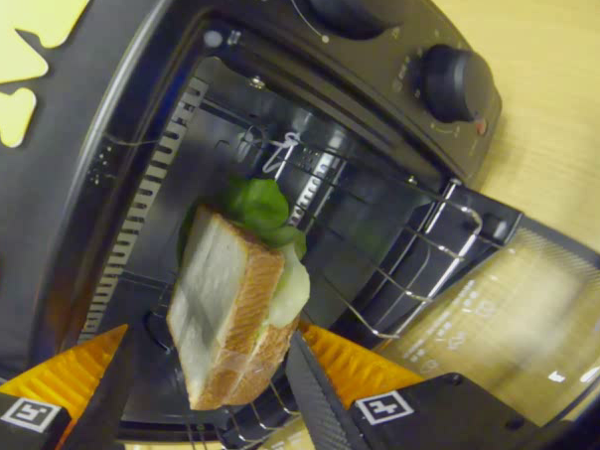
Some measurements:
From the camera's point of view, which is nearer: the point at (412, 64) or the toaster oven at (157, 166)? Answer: toaster oven at (157, 166)
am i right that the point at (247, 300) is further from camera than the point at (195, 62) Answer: Yes
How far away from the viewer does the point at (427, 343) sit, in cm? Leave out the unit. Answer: 17.7
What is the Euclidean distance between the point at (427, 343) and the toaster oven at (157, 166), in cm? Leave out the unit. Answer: 18.3
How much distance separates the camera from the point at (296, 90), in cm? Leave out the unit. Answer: 10.3
